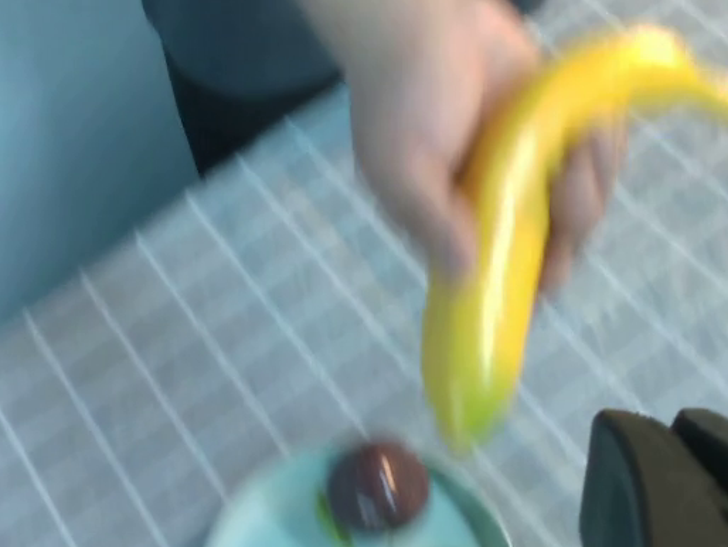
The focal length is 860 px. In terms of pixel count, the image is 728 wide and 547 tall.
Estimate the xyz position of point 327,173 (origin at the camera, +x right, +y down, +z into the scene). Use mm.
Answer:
(-26, -72, 621)

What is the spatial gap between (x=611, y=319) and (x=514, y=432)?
0.10 meters

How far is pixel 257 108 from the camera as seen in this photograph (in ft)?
2.28

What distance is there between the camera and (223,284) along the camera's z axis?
0.59m

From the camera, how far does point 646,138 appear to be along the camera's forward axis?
0.60 metres

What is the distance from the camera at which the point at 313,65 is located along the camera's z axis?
2.191 feet

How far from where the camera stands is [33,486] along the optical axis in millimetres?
550

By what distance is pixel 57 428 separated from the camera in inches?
22.25

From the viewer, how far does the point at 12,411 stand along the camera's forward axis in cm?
57.5

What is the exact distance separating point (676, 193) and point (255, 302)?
0.29m

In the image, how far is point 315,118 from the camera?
2.109 feet

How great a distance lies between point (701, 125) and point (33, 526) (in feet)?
1.69

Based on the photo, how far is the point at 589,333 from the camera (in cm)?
54.1

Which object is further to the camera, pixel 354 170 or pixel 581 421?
pixel 354 170

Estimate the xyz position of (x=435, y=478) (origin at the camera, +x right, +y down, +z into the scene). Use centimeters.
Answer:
(4.3, 12.2, 51.1)

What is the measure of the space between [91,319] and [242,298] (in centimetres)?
10.9

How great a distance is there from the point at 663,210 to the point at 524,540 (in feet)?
0.78

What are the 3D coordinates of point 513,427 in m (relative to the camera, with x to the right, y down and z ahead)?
(0.090, 0.093, 0.520)

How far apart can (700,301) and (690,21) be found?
228mm
